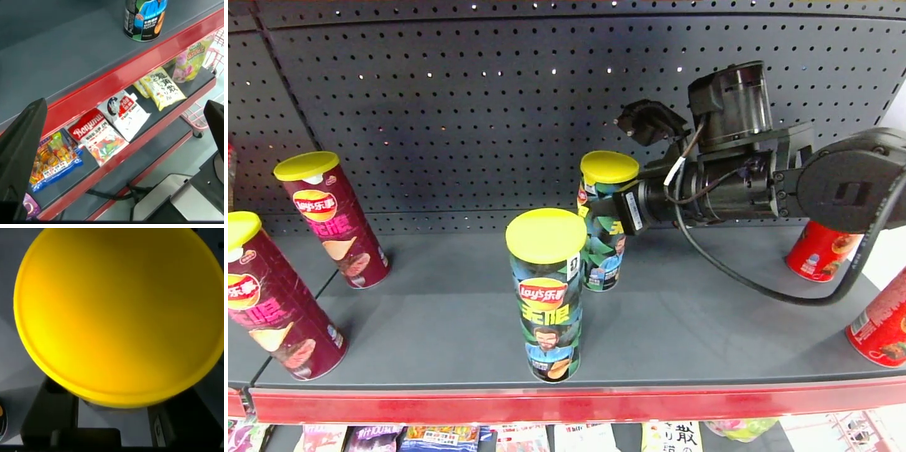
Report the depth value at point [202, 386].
26.6 cm
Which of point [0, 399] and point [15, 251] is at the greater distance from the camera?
point [15, 251]
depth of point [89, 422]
23.6 cm
